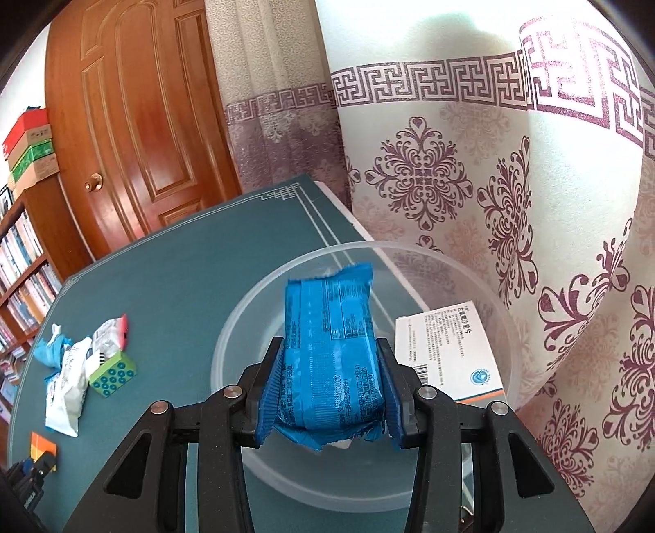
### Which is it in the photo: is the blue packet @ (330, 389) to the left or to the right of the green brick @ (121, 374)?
right

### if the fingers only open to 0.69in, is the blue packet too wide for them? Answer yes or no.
yes

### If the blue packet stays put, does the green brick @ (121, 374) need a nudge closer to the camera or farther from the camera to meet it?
closer

